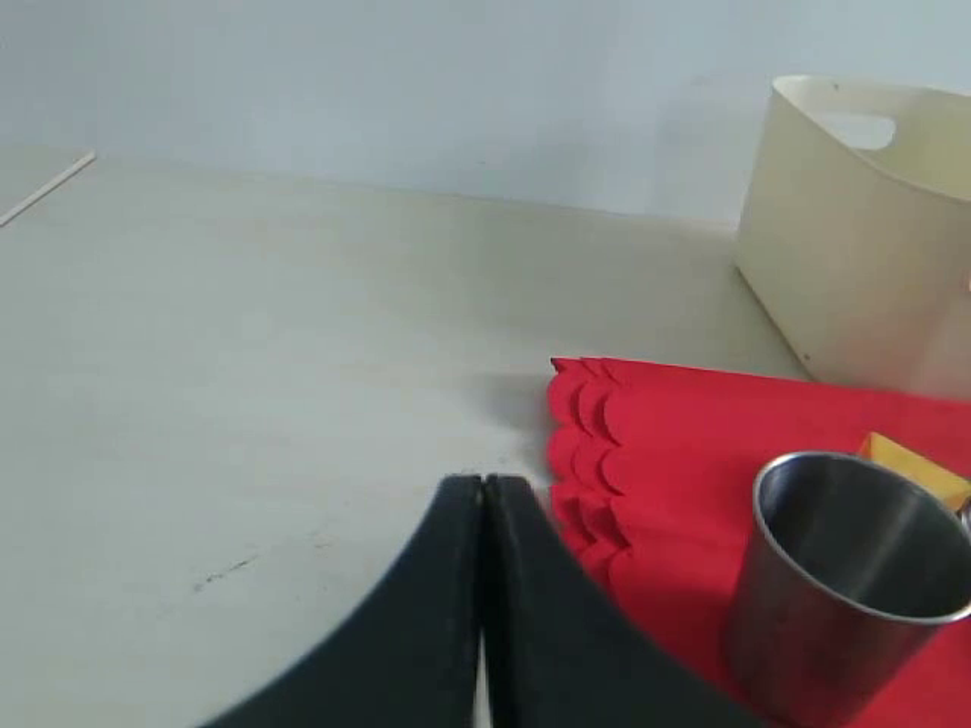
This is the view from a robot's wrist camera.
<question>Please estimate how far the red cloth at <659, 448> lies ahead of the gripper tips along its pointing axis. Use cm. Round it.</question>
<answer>approximately 23 centimeters</answer>
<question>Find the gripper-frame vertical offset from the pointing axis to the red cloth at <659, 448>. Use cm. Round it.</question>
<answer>down 11 centimeters</answer>
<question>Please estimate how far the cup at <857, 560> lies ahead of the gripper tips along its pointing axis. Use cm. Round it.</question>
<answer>approximately 12 centimeters</answer>
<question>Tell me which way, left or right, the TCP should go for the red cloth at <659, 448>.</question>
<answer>right</answer>
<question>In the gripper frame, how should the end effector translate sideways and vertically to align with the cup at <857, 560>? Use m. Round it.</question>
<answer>right 0.13 meters / down 0.10 meters</answer>
